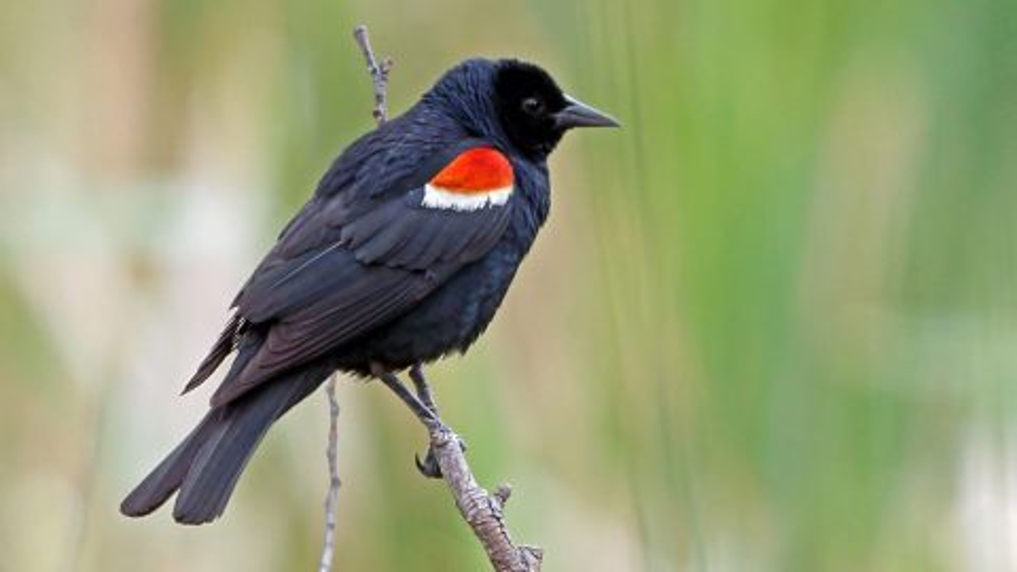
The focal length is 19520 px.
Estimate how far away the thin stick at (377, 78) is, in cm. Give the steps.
Opposite edges: (362, 24), (385, 121)
Physical size ≈ 3.1 cm
Size in pixels = √((385 − 362)² + (121 − 24)²) = 100 px
Depth = focal length × physical size ÷ size in pixels = 19520 × 3.1 ÷ 100 = 605.1 cm
